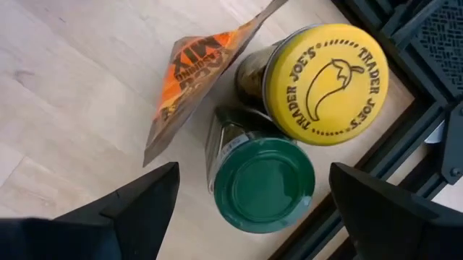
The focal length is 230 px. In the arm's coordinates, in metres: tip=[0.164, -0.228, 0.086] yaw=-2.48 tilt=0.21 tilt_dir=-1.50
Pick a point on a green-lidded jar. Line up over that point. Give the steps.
Green-lidded jar: at (264, 183)
Spot straight below the gripper: (255, 171)
Gap right in the image: about 0.001 m
Gap up in the image: about -0.001 m
Image right, in the arm's axes = (cos(yaw), sin(yaw)) = (cos(-2.48), sin(-2.48)) = (-0.789, -0.614)
Image up, in the arm's axes = (-sin(yaw), cos(yaw)) = (0.614, -0.789)
Move = gap right * image right + gap up * image up = 0.001 * (-0.789, -0.614) + (-0.001) * (0.614, -0.789) = (-0.001, 0.000) m
Goal = tip + move = (0.164, -0.228) + (-0.001, 0.000) = (0.163, -0.228) m
Length of the move = sqrt((-0.001)^2 + 0.000^2) = 0.001 m
Already lined up (within 0.02 m)? 0.001 < 0.02, so yes
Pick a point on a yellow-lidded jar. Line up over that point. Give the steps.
Yellow-lidded jar: at (326, 72)
Spot straight below the gripper: (255, 171)
Gap right in the image: about 0.023 m
Gap up in the image: about 0.044 m
Image right, in the arm's axes = (cos(yaw), sin(yaw)) = (cos(-2.48), sin(-2.48)) = (-0.789, -0.614)
Image up, in the arm's axes = (-sin(yaw), cos(yaw)) = (0.614, -0.789)
Move = gap right * image right + gap up * image up = 0.023 * (-0.789, -0.614) + 0.044 * (0.614, -0.789) = (0.009, -0.049) m
Goal = tip + move = (0.164, -0.228) + (0.009, -0.049) = (0.173, -0.277) m
Length of the move = sqrt(0.009^2 + (-0.049)^2) = 0.050 m
Already lined up (within 0.02 m)? 0.050 >= 0.02, so no
